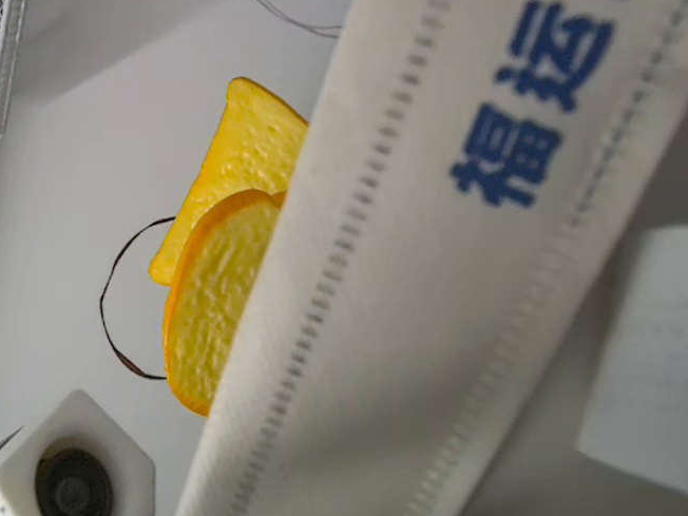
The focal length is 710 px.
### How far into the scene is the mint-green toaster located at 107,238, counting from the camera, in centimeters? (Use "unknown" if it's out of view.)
unknown

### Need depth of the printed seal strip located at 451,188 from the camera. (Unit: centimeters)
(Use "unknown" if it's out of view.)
8.2

